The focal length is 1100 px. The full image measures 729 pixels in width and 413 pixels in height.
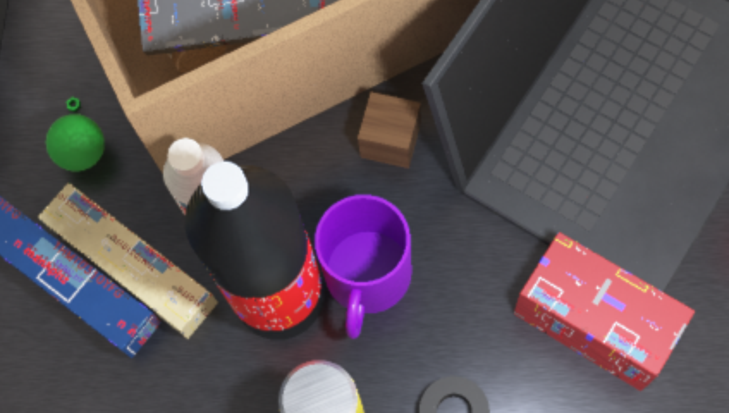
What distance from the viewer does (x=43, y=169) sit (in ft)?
3.691

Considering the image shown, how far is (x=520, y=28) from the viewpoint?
101.3 centimetres

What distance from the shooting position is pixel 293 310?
38.31 inches

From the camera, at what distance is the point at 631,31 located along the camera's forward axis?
1127 millimetres

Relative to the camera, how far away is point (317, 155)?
3.655 feet

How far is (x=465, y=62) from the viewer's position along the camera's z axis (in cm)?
94.4

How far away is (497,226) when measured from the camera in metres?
1.079

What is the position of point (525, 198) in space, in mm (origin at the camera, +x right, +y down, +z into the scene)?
(157, -8, 1074)

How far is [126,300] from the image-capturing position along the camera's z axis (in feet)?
3.388

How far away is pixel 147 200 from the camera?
110.8 cm
